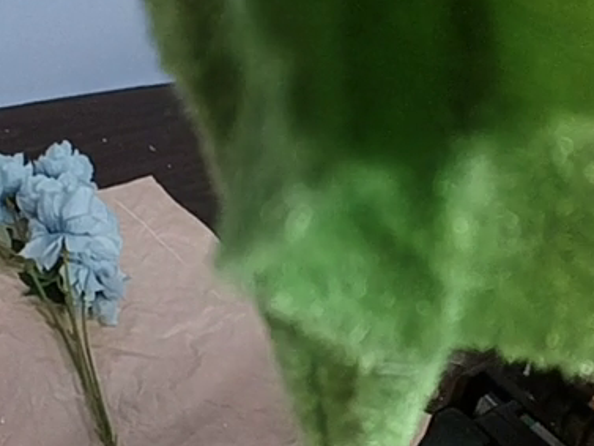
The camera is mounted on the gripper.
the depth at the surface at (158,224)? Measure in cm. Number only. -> 51.5
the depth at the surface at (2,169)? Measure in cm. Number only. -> 41.9
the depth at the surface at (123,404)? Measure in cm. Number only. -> 34.8
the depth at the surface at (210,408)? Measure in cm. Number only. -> 37.6
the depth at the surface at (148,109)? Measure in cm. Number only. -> 67.6
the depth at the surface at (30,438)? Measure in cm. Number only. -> 29.2
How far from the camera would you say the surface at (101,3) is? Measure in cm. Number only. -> 57.0
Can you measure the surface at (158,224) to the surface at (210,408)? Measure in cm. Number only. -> 20.7
